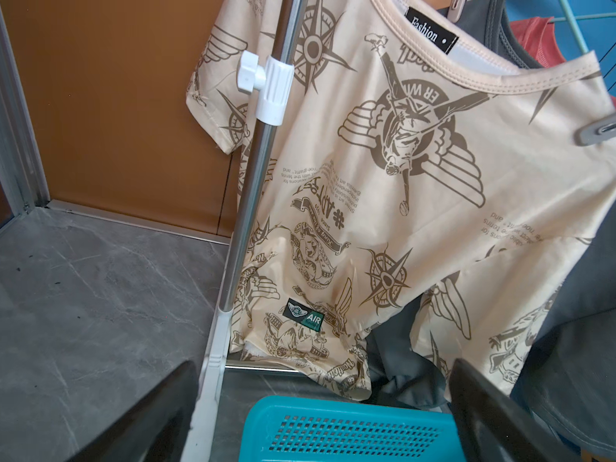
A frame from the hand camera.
Is the cream printed t-shirt at (x=404, y=208) within a radius of 90 millimeters around the gripper fingertips? Return a boolean.
=> False
